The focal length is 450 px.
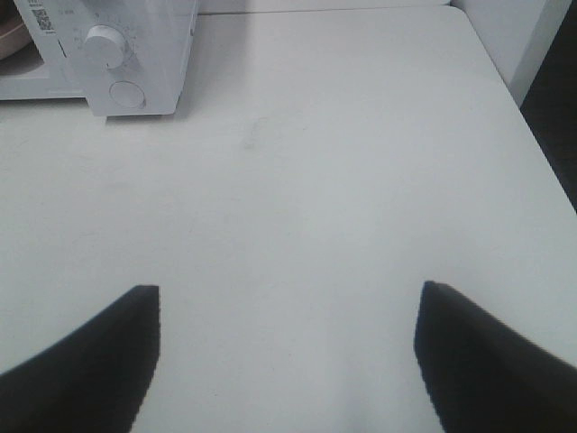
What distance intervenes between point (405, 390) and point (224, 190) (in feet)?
0.813

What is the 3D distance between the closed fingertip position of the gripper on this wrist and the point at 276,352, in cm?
25.2

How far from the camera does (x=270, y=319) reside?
373mm

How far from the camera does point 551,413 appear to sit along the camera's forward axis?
0.065 m

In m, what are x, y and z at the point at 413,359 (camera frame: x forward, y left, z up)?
(0.351, -0.097, -0.124)

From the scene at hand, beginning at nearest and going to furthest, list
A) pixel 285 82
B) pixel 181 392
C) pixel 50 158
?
pixel 181 392
pixel 50 158
pixel 285 82

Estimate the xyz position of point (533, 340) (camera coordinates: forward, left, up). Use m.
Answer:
(0.359, -0.193, -0.111)

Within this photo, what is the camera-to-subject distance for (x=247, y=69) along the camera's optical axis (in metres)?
0.597

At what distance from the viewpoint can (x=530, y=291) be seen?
38.6 centimetres

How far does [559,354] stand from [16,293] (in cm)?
44.8

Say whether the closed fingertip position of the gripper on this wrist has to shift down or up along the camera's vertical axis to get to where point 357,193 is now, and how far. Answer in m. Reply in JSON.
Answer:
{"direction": "up", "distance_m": 0.038}

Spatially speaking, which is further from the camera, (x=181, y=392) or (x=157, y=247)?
(x=157, y=247)

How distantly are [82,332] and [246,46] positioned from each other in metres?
0.590

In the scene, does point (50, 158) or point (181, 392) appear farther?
point (50, 158)

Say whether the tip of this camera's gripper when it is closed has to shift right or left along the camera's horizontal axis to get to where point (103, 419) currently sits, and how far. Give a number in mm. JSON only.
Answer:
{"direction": "left", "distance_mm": 35}

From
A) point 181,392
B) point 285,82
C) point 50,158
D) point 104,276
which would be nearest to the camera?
point 181,392

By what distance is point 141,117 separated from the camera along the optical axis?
537 millimetres

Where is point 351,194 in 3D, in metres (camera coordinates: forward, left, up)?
(0.458, -0.064, 0.005)

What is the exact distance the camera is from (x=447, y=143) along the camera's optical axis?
50.3 centimetres

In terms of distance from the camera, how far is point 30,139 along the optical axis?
0.517 metres

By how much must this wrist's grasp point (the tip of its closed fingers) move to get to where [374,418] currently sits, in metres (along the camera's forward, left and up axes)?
(0.205, -0.061, -0.125)

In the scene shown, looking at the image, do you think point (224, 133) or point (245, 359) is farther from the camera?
point (224, 133)

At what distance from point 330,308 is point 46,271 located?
255 millimetres

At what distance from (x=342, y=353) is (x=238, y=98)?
0.335 m

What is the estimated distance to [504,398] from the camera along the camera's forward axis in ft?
0.259

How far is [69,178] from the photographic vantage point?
0.478m

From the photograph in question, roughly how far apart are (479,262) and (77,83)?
462 mm
